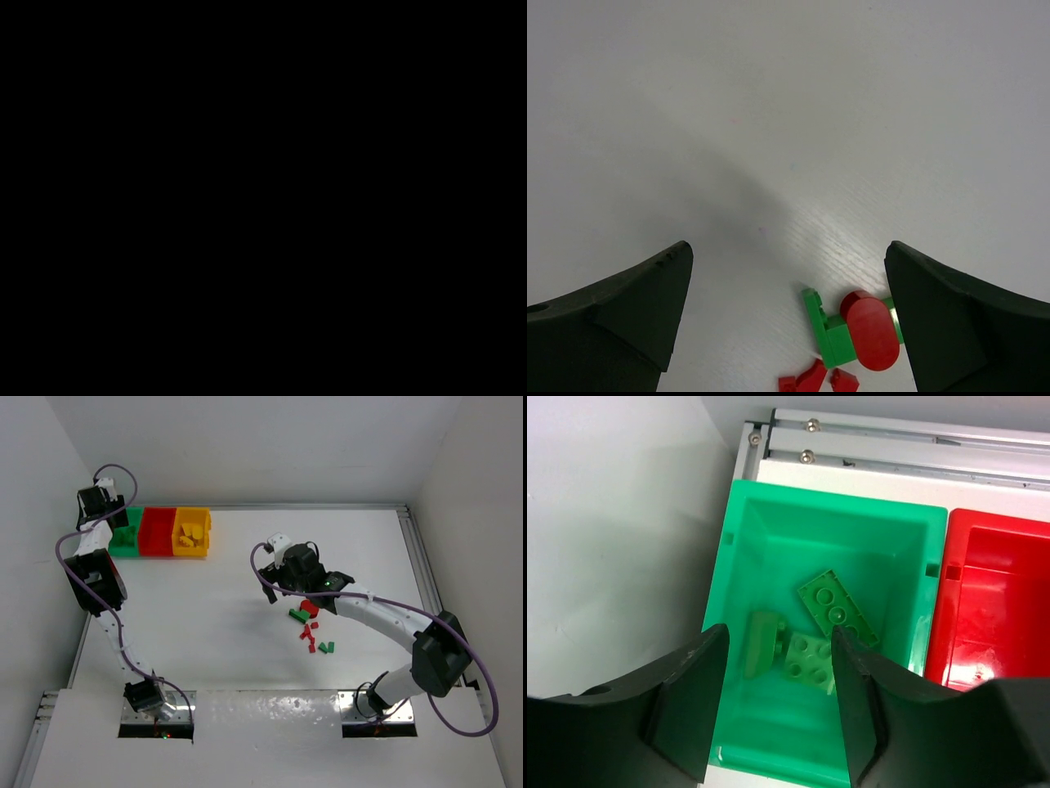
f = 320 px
- Which way is the metal rail seen at (895, 445) from the fingertips, left or right, and how far (cm)? Reply in plain English.
- For the metal rail seen at (895, 445): 9.6 cm right.
- How much more forward travel do the fingers need to be level with the metal rail seen at (895, 445) (cm)? Reply in plain English.
- 19.0 cm more.
